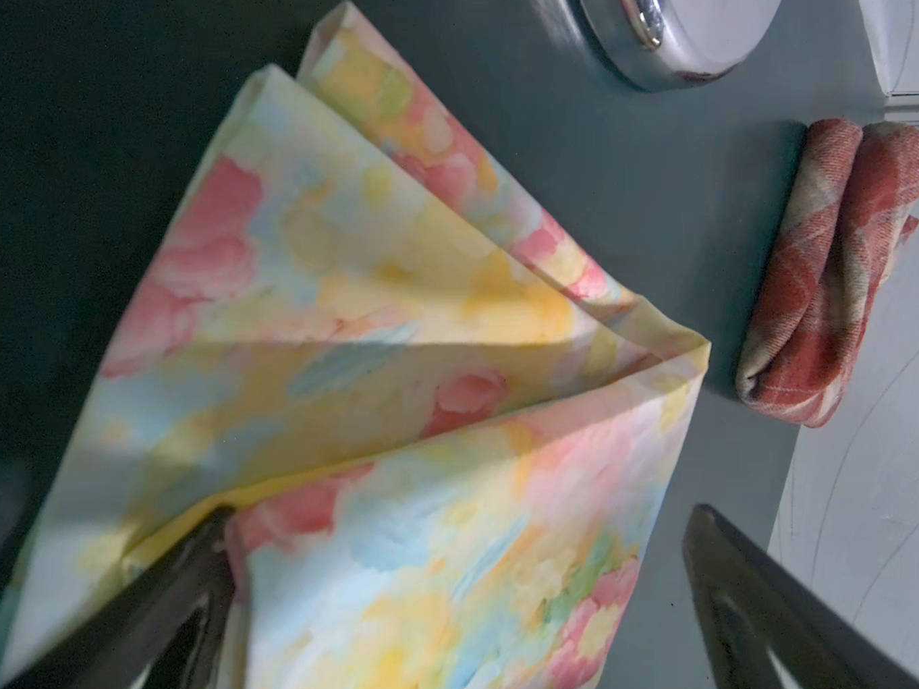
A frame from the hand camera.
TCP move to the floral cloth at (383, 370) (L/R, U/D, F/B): 1.8 cm left / 2.4 cm up / 2.2 cm forward
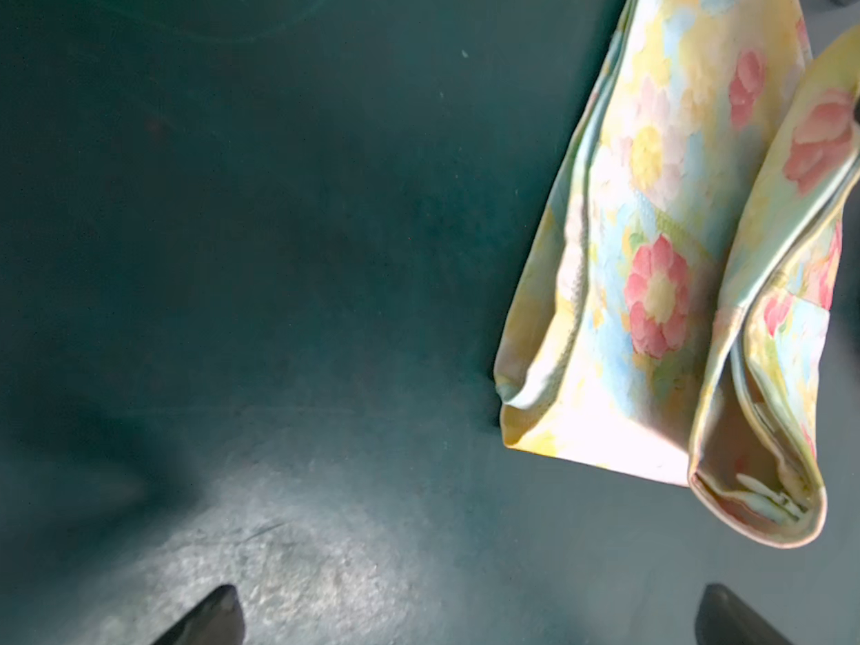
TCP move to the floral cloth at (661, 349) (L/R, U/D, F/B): 7.9 cm right / 0.4 cm up / 10.9 cm forward
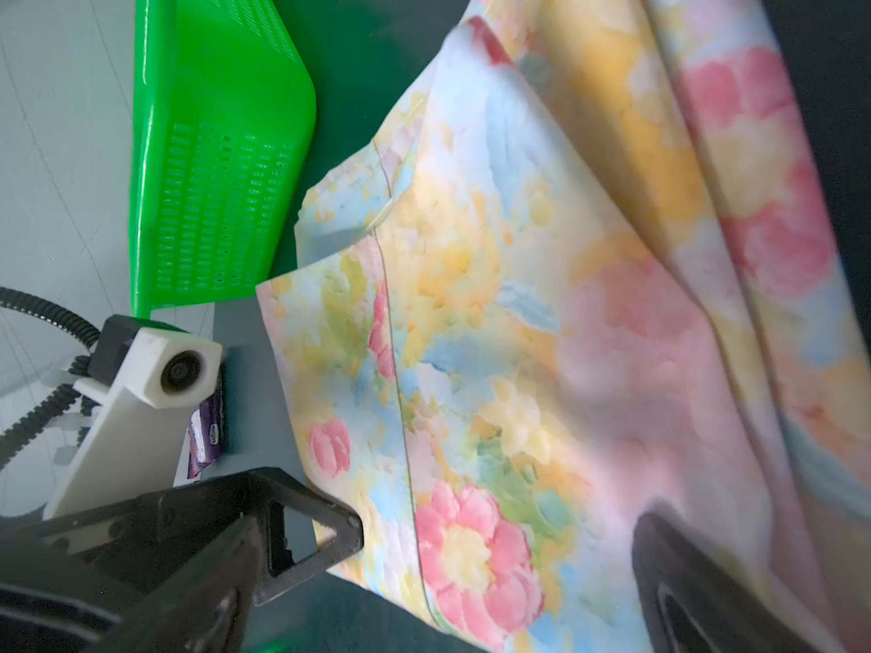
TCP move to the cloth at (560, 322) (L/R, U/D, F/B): 3.4 cm right / 4.3 cm up / 3.2 cm forward
